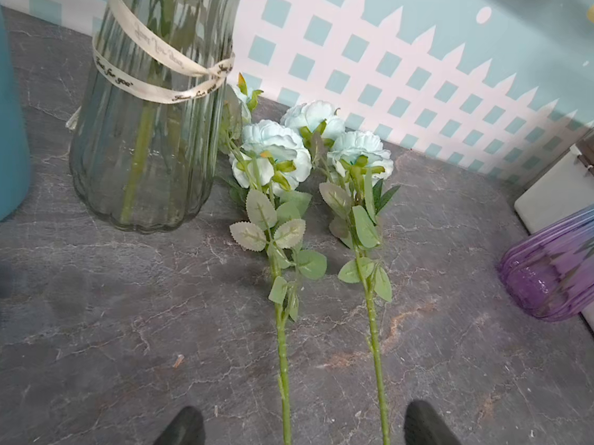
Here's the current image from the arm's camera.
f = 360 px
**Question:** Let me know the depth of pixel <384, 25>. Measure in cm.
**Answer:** 47.9 centimetres

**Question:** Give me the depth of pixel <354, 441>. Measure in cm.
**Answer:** 25.9 centimetres

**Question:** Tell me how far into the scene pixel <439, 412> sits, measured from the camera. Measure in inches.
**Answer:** 12.1 inches

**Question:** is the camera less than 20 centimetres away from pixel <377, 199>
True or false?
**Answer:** False

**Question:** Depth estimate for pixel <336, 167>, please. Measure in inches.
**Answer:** 14.8 inches

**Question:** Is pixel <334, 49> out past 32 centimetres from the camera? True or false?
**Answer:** True

